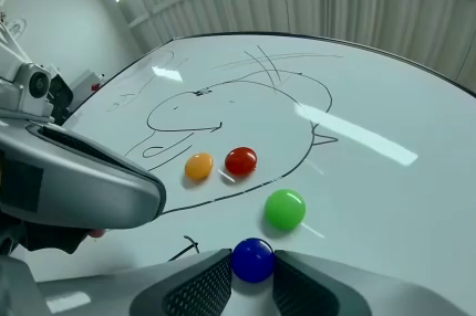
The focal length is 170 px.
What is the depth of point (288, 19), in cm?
118.6
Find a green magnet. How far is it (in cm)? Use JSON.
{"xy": [285, 210], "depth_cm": 11.3}
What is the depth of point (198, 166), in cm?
14.7
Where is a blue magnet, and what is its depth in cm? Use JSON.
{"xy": [252, 259], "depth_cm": 10.3}
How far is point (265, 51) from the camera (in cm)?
29.4
